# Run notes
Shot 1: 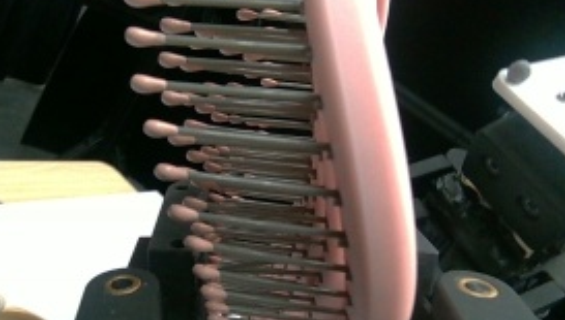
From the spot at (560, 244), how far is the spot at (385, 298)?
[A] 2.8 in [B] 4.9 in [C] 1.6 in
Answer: B
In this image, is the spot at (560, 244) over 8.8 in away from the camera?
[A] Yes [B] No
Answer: B
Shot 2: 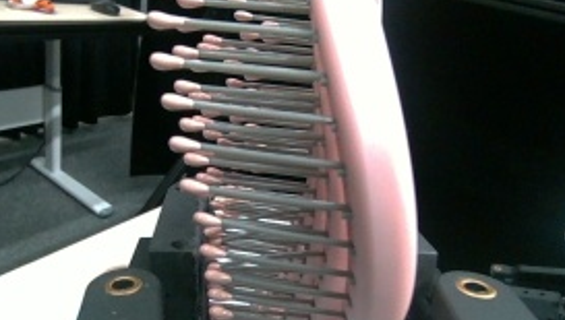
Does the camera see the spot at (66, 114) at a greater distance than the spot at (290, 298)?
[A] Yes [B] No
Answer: A
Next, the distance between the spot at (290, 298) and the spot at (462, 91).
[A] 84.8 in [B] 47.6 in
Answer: B
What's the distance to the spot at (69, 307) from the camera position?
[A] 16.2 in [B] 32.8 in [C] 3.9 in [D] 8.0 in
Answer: A
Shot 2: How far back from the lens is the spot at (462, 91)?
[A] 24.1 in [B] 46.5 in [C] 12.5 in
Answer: B
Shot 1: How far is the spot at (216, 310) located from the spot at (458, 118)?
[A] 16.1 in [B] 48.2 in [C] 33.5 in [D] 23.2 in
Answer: B
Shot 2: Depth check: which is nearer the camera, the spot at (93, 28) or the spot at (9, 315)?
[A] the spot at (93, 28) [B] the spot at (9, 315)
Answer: B
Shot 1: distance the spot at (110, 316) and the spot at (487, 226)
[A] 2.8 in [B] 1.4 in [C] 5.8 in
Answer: C
